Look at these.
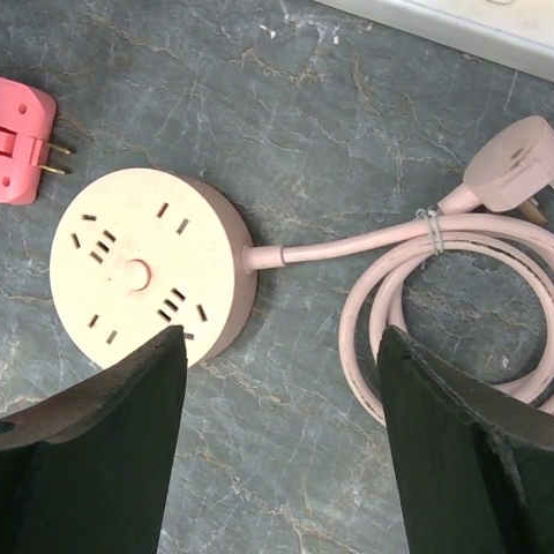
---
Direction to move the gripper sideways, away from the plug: right.
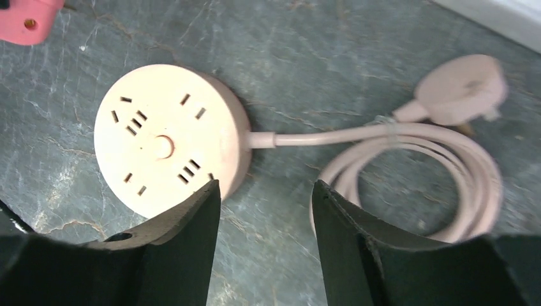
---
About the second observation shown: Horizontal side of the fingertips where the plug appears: right
